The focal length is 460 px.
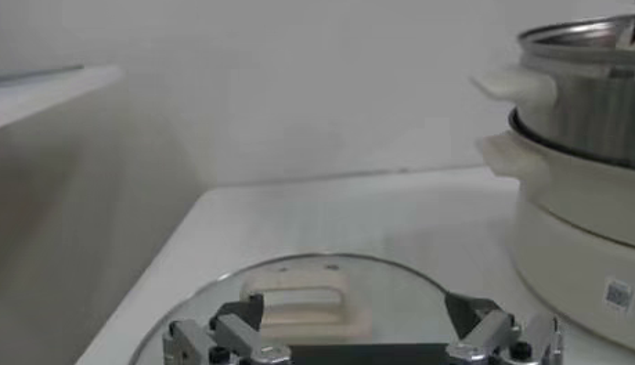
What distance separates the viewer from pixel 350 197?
2.138 feet

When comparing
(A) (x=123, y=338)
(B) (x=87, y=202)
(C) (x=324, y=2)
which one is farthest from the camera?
(B) (x=87, y=202)

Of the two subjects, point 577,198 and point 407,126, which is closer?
point 577,198

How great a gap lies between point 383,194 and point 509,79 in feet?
1.06

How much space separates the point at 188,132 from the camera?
720mm

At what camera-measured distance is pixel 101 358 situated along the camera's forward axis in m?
0.39

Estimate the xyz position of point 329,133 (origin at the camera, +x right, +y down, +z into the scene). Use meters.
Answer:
(0.020, -0.075, 0.706)

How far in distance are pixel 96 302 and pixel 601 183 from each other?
84.9 centimetres

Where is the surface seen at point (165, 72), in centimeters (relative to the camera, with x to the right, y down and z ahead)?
(-22.6, -16.3, 68.7)

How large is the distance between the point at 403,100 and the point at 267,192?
24.8 centimetres

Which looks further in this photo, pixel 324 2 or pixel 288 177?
pixel 288 177

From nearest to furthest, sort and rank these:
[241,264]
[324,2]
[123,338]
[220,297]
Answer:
[123,338] → [220,297] → [241,264] → [324,2]

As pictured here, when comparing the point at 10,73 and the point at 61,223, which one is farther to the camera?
the point at 61,223

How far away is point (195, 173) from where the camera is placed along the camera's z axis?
74.5 cm

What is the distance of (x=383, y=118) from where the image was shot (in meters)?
0.69

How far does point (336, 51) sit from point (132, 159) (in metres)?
0.37

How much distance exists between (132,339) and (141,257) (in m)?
0.42

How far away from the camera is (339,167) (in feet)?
2.38

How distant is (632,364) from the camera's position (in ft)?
1.03

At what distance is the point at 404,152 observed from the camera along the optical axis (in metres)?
0.71

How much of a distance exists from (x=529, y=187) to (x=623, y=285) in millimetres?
98

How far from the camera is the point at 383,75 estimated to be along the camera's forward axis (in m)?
0.67

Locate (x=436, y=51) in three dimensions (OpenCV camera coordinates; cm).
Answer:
(17.1, -18.7, 65.1)
